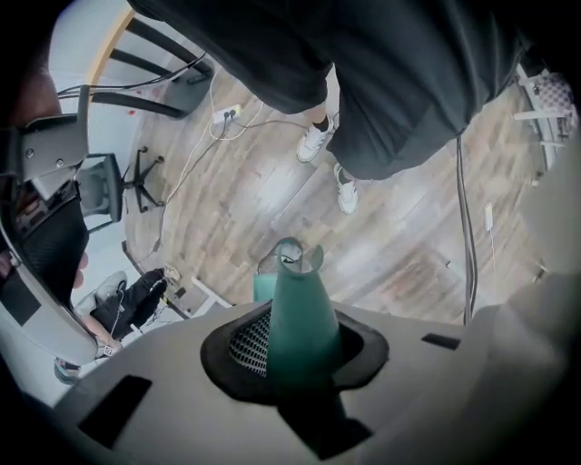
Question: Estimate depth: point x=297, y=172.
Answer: 29.0 inches.

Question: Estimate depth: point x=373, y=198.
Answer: 27.9 inches.

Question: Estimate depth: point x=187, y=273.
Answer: 48.4 inches.

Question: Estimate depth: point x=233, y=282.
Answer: 44.0 inches.

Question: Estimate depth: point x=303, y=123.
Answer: 25.3 inches.

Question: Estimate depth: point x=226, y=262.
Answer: 41.1 inches.

